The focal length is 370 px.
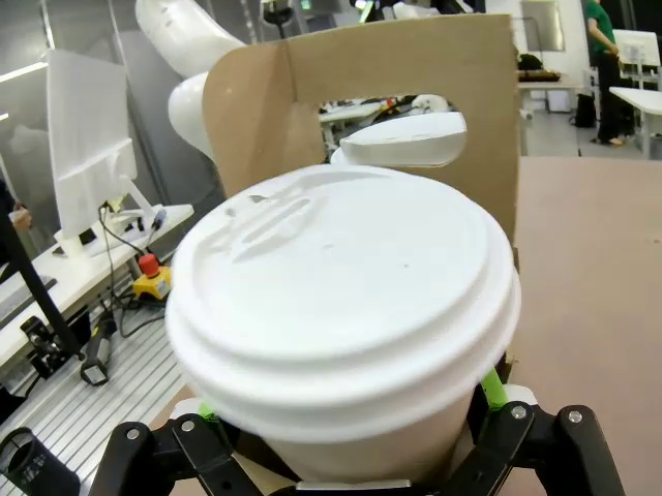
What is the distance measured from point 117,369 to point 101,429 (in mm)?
142

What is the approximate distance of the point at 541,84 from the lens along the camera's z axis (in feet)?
4.860

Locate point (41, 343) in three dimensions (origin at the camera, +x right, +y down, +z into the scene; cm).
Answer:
(-55.4, 16.7, 55.3)

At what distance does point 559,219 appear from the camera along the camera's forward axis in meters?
0.407

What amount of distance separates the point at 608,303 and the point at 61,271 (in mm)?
1073

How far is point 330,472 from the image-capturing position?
0.280 ft

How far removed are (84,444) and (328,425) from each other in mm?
583

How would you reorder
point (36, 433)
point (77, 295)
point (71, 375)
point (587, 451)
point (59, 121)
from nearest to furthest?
1. point (587, 451)
2. point (36, 433)
3. point (59, 121)
4. point (71, 375)
5. point (77, 295)

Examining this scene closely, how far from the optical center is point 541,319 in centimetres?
27.6

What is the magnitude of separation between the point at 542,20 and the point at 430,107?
4.415 metres

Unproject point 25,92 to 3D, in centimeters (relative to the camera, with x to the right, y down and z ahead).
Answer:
(-193.7, -103.7, 163.2)

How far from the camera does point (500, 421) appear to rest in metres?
0.086

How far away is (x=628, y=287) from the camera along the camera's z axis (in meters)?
0.270

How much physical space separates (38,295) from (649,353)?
0.674 m

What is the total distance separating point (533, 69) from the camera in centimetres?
167.6

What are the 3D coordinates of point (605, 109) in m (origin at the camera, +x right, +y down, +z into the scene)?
(2.966, -1.597, 3.077)

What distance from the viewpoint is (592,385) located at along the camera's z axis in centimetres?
20.4

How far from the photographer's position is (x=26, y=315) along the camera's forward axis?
620 millimetres

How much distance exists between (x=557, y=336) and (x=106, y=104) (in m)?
1.017

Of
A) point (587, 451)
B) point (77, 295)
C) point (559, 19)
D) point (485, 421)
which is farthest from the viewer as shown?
point (559, 19)

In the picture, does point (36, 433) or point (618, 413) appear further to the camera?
point (36, 433)

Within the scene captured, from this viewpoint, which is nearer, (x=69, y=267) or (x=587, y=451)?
(x=587, y=451)

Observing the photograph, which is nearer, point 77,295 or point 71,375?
point 71,375
